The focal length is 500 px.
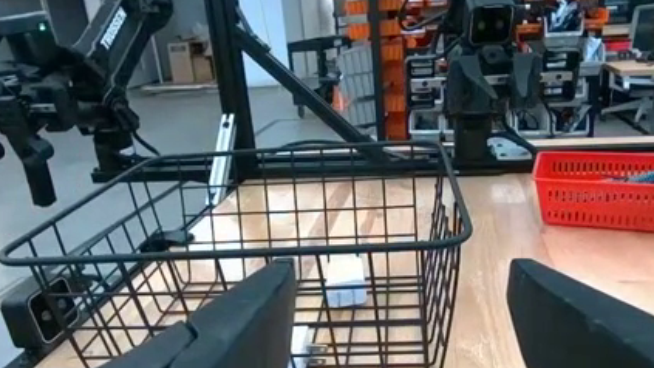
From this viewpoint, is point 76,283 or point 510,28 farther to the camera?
point 510,28

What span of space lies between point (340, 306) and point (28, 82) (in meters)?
0.53

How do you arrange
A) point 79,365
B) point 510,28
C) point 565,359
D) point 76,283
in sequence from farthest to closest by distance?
point 510,28 > point 76,283 > point 79,365 > point 565,359

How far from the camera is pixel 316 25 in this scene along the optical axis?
470.2cm

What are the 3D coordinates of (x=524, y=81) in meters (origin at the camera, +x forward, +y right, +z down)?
(0.494, 0.199, -0.103)

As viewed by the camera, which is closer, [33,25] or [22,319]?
[22,319]

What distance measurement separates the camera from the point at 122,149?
866mm

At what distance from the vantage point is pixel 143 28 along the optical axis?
2.769ft

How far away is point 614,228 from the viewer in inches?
20.33

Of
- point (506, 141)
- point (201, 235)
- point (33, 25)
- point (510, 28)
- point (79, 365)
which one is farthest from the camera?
point (506, 141)

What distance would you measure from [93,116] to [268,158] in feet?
0.94

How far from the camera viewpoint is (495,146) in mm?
758

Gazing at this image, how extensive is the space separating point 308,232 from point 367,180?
185 mm

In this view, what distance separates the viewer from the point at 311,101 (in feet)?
2.44

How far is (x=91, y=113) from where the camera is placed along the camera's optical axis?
0.81m

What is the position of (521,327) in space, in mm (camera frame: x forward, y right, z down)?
(96, 38, 28)

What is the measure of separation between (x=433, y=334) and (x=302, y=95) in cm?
45.2

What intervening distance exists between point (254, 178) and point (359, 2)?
2065mm

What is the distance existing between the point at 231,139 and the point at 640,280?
0.56 metres

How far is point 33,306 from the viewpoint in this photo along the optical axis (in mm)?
409

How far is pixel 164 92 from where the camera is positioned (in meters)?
5.21

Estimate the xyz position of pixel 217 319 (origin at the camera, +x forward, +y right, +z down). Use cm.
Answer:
(7.5, -1.6, 2.0)

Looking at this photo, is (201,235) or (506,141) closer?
(201,235)
